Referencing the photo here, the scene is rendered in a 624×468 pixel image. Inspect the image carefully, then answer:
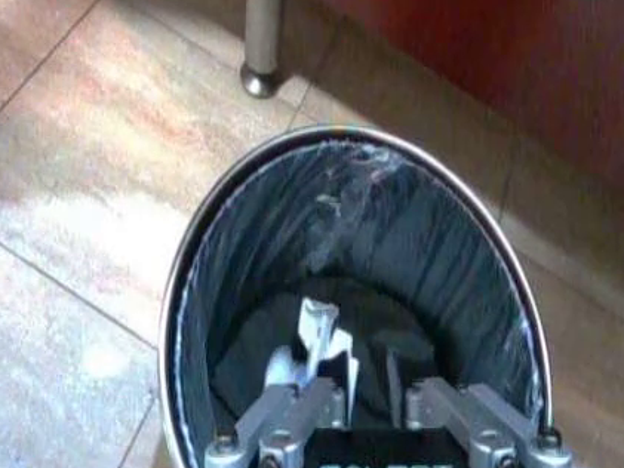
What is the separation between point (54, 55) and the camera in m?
0.653

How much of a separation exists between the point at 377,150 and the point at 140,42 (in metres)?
0.495

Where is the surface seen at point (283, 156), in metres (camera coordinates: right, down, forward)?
(-0.017, -0.036, 0.300)

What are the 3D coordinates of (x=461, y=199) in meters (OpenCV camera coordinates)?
(0.096, -0.017, 0.301)

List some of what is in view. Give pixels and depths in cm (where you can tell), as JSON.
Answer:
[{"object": "trash bin", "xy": [196, 283]}, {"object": "tiled floor", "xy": [0, 136], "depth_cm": 60.2}]

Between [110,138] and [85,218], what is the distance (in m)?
0.088

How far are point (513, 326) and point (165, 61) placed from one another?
1.813ft

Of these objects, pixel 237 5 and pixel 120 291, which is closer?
pixel 120 291

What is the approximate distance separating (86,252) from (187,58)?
0.807 feet

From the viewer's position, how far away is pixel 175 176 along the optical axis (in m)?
0.623

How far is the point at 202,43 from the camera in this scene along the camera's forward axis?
699 millimetres

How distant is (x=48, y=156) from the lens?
23.78 inches

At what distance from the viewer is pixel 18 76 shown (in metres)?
0.635

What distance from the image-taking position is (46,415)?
510 mm

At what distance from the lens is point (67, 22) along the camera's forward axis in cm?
67.4

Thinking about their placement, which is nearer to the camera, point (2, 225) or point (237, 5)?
point (2, 225)

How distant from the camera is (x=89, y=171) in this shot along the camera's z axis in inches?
23.97
